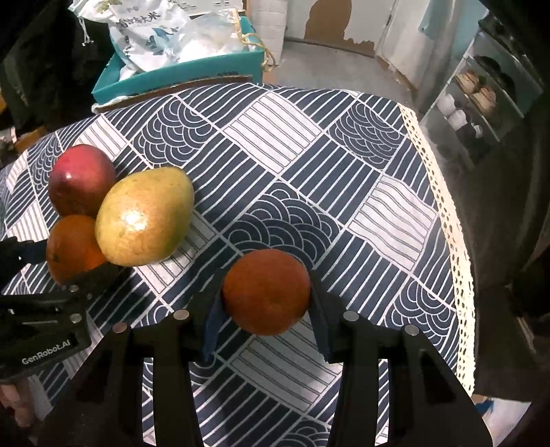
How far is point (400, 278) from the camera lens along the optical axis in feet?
0.485

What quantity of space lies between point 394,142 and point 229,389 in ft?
0.922

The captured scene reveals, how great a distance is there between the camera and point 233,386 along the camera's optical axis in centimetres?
12.0

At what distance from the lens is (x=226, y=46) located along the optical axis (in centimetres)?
29.8

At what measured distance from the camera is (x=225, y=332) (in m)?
0.139

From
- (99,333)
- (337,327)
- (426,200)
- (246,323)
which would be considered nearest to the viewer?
(337,327)

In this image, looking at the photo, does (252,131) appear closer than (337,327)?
No

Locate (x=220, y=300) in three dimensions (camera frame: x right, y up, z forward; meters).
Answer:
(-0.022, -0.037, 0.095)

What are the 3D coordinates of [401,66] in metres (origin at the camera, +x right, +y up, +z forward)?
(0.938, 1.081, 0.940)

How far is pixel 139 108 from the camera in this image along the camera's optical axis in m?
0.180

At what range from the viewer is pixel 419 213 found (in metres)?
0.162

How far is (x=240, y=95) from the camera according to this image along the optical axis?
195 mm

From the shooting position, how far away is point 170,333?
6.3cm

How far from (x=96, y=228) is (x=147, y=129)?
126 mm

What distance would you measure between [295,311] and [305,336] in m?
0.066

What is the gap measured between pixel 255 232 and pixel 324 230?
56 millimetres

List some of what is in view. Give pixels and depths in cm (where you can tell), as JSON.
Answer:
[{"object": "small tangerine", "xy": [265, 292], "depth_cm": 8.9}, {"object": "orange", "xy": [70, 246]}, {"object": "mango", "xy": [144, 216], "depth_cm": 11.0}]

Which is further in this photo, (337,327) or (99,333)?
(99,333)
